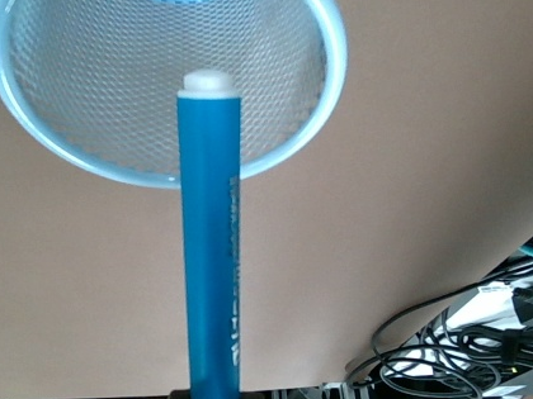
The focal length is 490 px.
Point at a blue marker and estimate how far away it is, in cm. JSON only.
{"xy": [207, 99], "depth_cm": 10.1}
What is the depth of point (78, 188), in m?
0.31
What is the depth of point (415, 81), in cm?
25.8
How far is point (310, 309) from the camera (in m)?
0.53
